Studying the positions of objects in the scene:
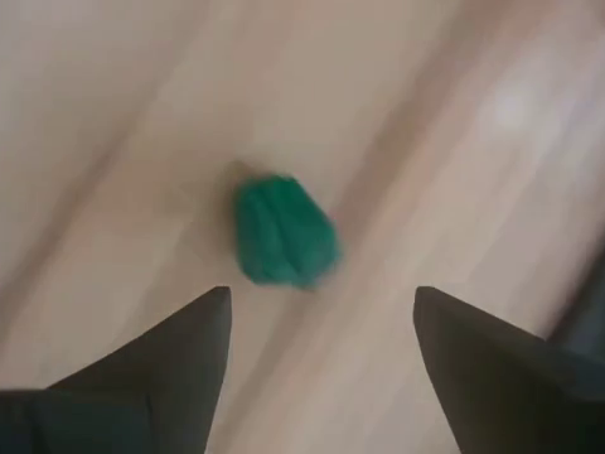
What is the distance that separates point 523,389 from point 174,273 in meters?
0.17

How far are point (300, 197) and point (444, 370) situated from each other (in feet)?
0.38

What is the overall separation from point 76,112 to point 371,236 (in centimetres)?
17.0

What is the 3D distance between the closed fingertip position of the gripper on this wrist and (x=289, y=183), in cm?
9.7

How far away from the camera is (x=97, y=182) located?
17.5cm

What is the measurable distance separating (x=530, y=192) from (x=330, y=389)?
20.9 centimetres

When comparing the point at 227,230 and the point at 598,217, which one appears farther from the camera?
the point at 598,217

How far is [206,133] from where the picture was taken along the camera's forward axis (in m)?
0.19

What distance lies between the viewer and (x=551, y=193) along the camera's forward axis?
0.33 metres

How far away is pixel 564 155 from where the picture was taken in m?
0.32

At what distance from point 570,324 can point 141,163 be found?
0.39 m

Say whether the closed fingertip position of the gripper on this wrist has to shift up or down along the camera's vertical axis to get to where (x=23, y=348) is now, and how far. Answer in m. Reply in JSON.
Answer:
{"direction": "down", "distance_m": 0.035}

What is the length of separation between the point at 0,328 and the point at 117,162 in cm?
8.7

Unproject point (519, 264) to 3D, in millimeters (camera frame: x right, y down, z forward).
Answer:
(174, 30, 331)

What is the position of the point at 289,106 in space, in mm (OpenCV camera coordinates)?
(-7, -61, 208)

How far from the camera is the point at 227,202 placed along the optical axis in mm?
205

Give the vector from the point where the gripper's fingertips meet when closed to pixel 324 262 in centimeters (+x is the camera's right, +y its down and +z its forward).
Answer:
(0.3, -0.2, 8.2)

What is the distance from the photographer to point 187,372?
7.0 centimetres

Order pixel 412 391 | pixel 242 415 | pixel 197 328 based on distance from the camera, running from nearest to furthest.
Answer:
pixel 197 328, pixel 242 415, pixel 412 391

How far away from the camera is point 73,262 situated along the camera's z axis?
178 millimetres

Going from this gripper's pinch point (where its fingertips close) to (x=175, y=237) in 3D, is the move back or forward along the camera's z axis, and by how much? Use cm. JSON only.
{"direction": "forward", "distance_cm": 8.7}

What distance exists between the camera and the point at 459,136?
26.7 cm

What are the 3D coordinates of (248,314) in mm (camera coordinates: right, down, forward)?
(-30, 49, 226)

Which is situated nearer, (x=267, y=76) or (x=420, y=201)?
(x=267, y=76)

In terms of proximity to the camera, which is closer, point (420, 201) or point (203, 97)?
point (203, 97)

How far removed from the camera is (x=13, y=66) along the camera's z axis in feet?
0.50

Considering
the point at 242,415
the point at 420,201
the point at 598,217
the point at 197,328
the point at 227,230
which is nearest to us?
the point at 197,328
